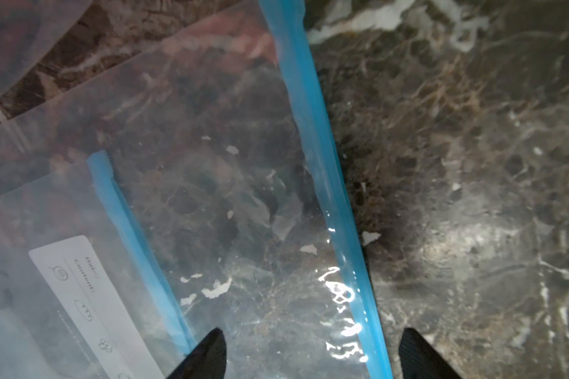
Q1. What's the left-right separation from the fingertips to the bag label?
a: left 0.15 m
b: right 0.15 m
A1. a

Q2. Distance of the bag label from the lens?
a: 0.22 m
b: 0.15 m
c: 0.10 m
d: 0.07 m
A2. b

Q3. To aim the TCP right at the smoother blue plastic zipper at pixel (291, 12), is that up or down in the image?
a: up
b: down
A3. a

